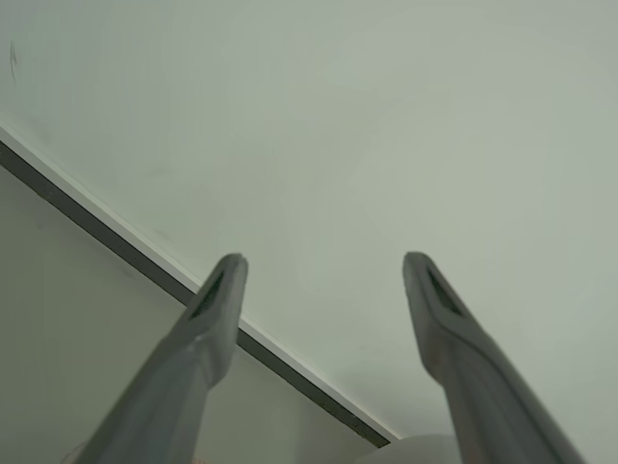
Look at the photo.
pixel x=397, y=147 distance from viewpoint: 63.6cm
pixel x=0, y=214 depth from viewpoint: 62.1cm
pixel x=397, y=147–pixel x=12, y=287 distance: 63.1cm
